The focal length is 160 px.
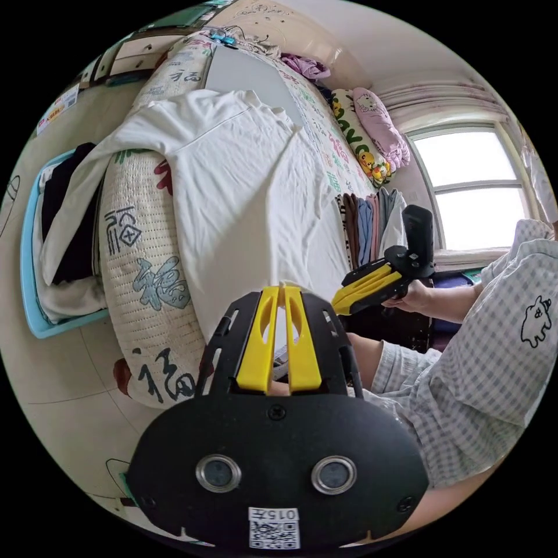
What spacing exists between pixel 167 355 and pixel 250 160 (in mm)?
393

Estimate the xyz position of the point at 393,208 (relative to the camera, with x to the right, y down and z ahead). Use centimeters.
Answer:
(43.3, -29.7, 50.3)

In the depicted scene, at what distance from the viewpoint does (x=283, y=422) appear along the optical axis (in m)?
0.042

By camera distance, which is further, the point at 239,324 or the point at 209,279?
the point at 209,279

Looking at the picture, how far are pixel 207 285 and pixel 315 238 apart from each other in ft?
0.947

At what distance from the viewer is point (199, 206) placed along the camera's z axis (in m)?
0.218

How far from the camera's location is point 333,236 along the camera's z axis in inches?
18.56

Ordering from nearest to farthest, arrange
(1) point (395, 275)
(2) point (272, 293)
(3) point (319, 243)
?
(2) point (272, 293)
(1) point (395, 275)
(3) point (319, 243)

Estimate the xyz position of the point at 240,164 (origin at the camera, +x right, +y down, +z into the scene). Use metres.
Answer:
(-0.085, -0.243, 0.269)

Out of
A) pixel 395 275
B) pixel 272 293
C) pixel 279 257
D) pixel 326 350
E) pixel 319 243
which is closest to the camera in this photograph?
pixel 326 350

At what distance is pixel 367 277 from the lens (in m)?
0.194

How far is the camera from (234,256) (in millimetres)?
256

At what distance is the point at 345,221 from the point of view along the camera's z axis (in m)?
0.567

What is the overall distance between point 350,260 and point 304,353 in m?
0.564

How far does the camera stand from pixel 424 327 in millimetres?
893

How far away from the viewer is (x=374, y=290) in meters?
0.174

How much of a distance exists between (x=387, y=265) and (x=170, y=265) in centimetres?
30.3

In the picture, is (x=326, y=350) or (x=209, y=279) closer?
(x=326, y=350)

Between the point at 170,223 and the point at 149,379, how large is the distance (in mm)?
229

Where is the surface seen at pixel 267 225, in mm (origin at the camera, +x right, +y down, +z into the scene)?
(-30, -114, 298)

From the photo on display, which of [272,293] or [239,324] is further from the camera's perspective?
[272,293]

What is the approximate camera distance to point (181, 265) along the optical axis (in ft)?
0.680

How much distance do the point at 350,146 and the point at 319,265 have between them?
1227 millimetres
